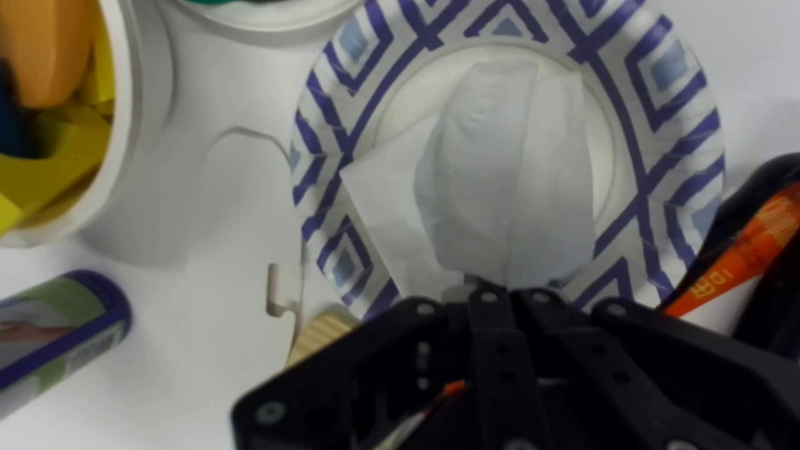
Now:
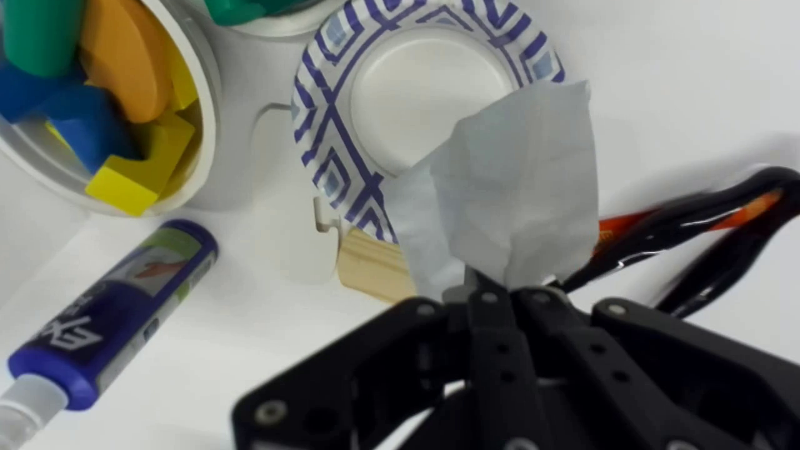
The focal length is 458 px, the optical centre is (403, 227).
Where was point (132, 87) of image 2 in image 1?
[30, 53]
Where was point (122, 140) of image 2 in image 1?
[9, 132]
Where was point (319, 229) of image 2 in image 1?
[269, 311]
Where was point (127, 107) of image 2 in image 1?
[21, 85]
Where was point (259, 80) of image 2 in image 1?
[226, 94]
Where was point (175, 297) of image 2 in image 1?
[33, 380]
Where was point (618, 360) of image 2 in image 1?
on the gripper
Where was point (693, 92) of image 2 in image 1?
out of view
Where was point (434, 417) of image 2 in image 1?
on the gripper
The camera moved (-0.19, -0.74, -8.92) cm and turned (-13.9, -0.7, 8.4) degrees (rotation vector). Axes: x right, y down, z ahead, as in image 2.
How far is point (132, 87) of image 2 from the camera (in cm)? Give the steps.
Match in image 1: (30, 53)
Lens distortion: small
Without the rotation = (30, 53) rotated by (13.9, 0.7, -8.4) degrees = (-36, -20)
Shift in x = -36 - 132 = -168 px
Pixels from centre = -36 - 403 = -439 px
Depth = (focal length · move right - pixels from centre · move ahead) / shift = (458 · (-0.19) - (-439) · (-8.92)) / (-168) = (-87.02 - 3915.88) / (-168) = -4002.9 / (-168) = 23.8 cm
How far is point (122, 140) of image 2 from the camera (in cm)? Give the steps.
Match in image 1: (9, 132)
Lens distortion: small
Without the rotation = (9, 132) rotated by (13.9, 0.7, -8.4) degrees = (-26, 74)
Shift in x = -26 - 122 = -148 px
Pixels from centre = -26 - 403 = -429 px
Depth = (focal length · move right - pixels from centre · move ahead) / shift = (458 · (-0.19) - (-429) · (-8.92)) / (-148) = (-87.02 - 3826.68) / (-148) = -3913.7 / (-148) = 26.4 cm
